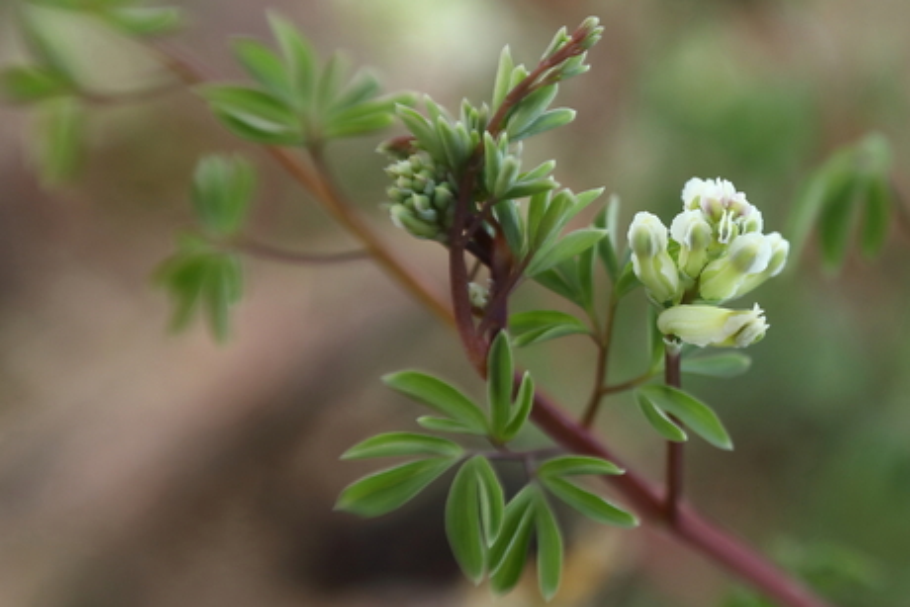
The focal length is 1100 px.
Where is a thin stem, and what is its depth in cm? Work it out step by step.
Location: (673, 445)
Opposite edges: (671, 345), (673, 524)
Span in pixels = √((673 - 671)² + (524 - 345)²) = 179 px
Real span ≈ 1.0 cm
Depth = focal length · real span / span in pixels = 1100 · 1.0 / 179 = 6.1 cm
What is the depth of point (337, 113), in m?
0.077
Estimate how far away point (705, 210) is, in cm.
5.1
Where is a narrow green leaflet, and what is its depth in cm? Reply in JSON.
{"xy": [404, 445], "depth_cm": 5.7}
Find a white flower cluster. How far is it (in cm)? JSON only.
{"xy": [707, 263], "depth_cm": 5.2}
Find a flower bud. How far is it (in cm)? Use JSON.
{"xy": [713, 325], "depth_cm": 5.0}
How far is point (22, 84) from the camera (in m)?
0.089
